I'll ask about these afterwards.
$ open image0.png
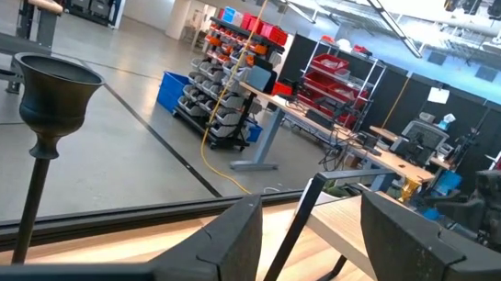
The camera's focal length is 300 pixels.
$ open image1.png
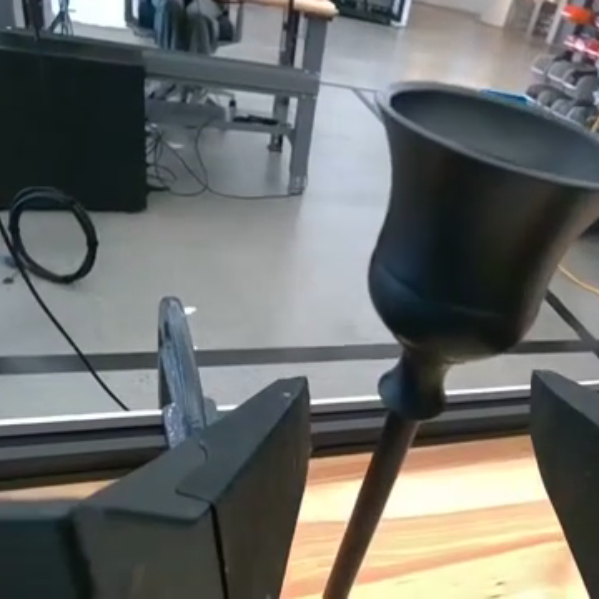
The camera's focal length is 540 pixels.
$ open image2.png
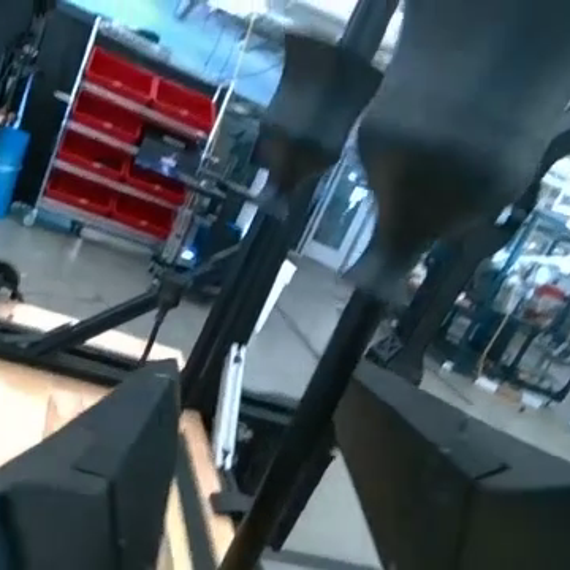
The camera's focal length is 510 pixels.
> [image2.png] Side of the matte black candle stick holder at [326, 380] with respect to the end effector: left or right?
Right.
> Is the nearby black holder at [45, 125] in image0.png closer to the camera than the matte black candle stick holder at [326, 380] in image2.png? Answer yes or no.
No.
